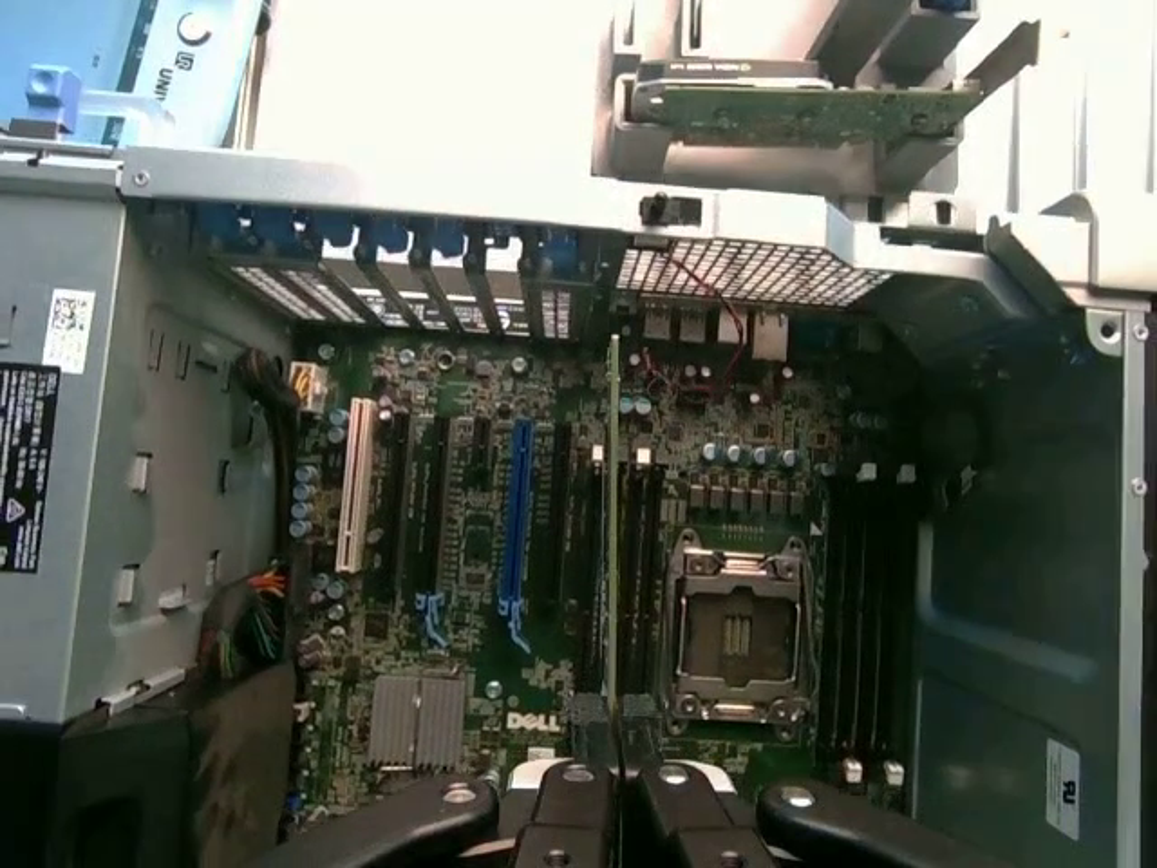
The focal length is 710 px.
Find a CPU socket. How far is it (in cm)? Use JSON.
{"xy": [742, 668], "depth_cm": 36.0}
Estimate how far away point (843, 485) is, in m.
0.368
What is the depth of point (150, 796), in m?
0.231
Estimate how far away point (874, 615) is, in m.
0.365
